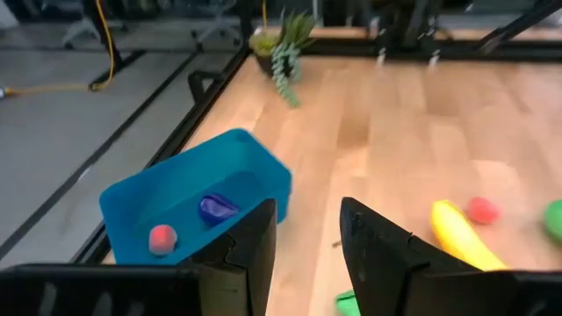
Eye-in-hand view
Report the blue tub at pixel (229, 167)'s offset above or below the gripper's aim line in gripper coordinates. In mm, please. 88mm down
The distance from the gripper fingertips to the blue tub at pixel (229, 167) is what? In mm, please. 300mm
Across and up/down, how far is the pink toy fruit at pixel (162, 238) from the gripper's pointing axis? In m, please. 0.141m to the left and 0.127m down
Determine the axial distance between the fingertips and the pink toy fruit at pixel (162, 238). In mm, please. 161mm
